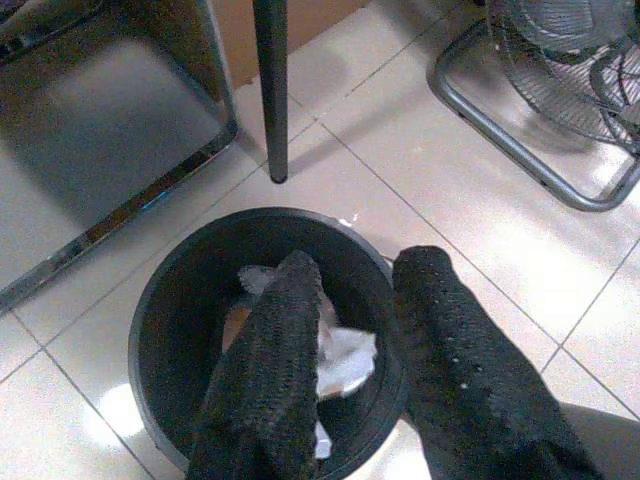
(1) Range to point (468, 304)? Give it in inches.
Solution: Approximately 2.9 inches.
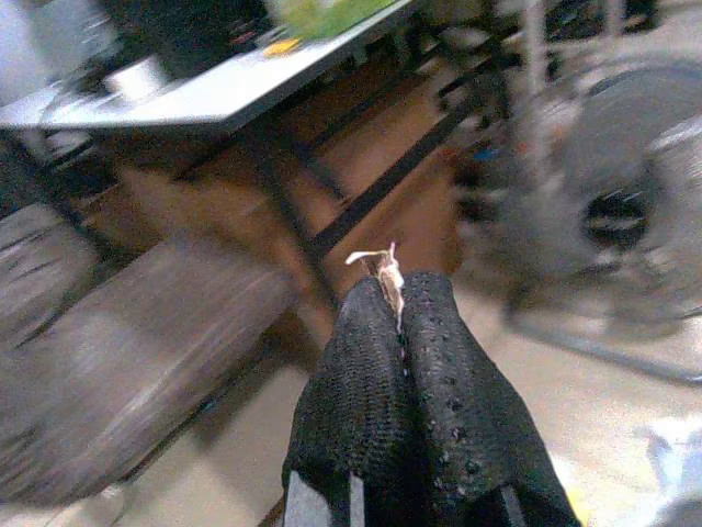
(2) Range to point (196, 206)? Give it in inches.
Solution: Approximately 36.5 inches.
